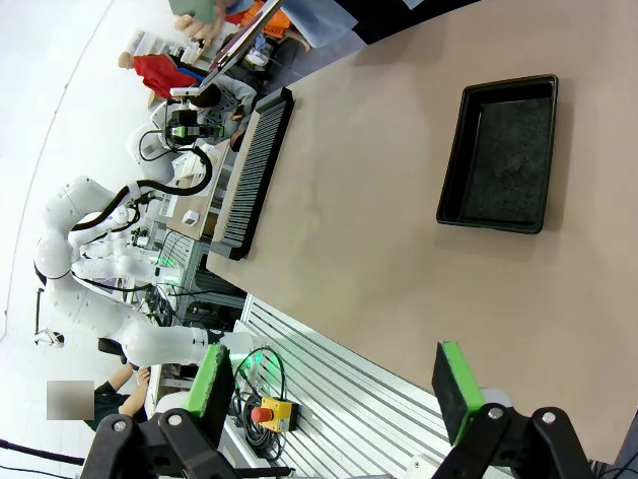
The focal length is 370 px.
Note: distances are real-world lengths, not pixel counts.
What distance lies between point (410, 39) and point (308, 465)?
939 mm

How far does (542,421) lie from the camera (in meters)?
0.08

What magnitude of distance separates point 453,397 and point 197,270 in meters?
2.22

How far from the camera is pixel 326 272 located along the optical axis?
633 millimetres

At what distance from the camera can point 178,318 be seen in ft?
6.54

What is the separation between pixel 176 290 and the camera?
2.02 meters

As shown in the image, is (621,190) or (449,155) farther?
(449,155)

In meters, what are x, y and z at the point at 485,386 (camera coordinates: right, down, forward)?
(0.179, 0.157, 0.342)

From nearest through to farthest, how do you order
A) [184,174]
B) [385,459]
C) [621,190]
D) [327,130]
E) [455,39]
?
[621,190] < [455,39] < [385,459] < [327,130] < [184,174]

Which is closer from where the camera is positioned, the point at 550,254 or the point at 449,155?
the point at 550,254

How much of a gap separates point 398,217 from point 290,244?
300 mm

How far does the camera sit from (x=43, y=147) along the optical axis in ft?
11.46

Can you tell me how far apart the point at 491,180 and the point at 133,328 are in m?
0.86

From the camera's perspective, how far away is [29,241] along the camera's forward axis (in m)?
3.54

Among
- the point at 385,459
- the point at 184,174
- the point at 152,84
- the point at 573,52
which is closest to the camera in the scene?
the point at 573,52

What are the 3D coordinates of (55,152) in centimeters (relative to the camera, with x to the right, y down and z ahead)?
(-326.3, -109.1, 359.0)

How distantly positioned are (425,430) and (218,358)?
53.0cm

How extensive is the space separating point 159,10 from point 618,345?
5527mm

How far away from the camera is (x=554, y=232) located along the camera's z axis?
1.058 ft

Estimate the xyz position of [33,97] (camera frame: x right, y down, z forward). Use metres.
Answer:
(-3.577, -1.799, 3.315)

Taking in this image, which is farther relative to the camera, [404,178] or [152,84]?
[152,84]

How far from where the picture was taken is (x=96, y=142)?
12.736 ft

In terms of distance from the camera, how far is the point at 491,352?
349 millimetres
